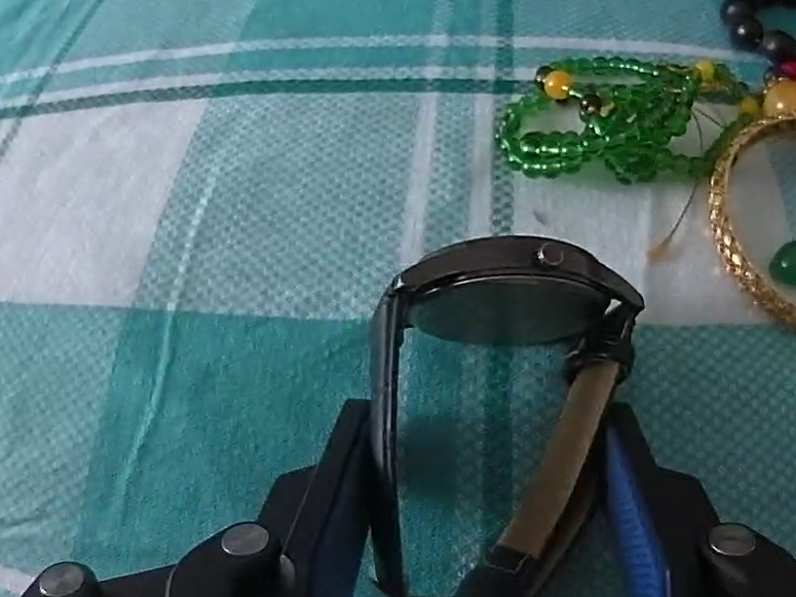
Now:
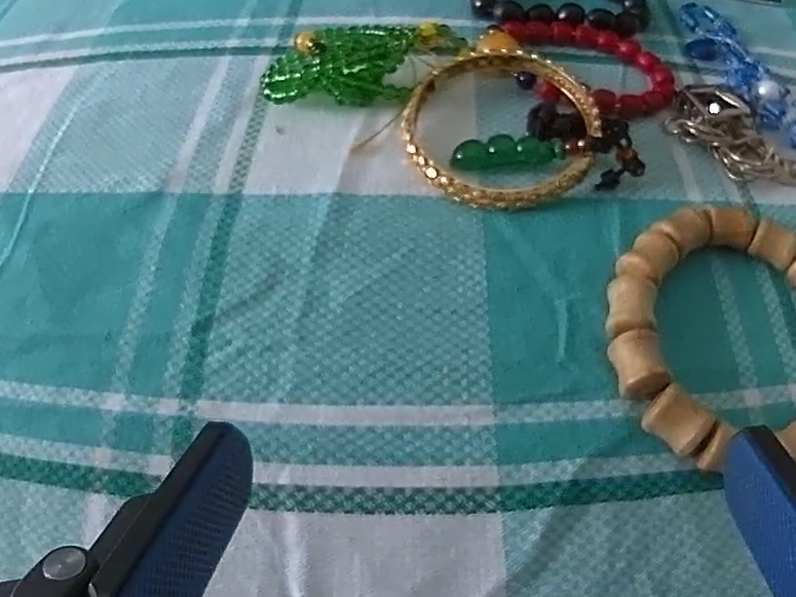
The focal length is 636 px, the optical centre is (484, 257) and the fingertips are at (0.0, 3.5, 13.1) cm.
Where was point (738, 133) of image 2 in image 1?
out of view
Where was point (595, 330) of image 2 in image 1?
out of view
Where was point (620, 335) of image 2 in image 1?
out of view
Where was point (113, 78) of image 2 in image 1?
[265, 122]
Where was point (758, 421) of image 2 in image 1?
out of view
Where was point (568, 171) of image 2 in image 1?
out of view
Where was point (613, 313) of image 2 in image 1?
out of view
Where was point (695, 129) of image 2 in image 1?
out of view
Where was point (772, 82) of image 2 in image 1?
out of view
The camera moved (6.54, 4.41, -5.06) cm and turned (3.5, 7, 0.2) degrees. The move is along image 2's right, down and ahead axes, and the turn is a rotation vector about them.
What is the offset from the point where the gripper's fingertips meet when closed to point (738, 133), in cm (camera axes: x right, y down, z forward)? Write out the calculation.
Same point in image 1: out of view, so can't triangulate
Depth ≈ 22.5 cm
Right of the camera ≈ 9.7 cm
Down from the camera ≈ -4.7 cm
From the fingertips = (right, down, depth) − fingertips = (9.7, -4.7, 22.5) − (0.0, 3.5, 13.1) = (9.7, -8.2, 9.4) cm
Would closing now pinch that exact spot? no
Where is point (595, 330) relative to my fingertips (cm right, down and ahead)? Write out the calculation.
Same point in image 1: out of view, so can't triangulate
Depth ≈ 17.5 cm
Right of the camera = (x − centre x) × depth / focal length = (595 − 484) × 17.5 / 636 = 3.1 cm
Down from the camera = (y − centre y) × depth / focal length = (330 − 257) × 17.5 / 636 = 2.0 cm
From the fingertips = (right, down, depth) − fingertips = (3.1, 2.0, 17.5) − (0.0, 3.5, 13.1) = (3.1, -1.5, 4.4) cm
Would closing now pinch that exact spot? no
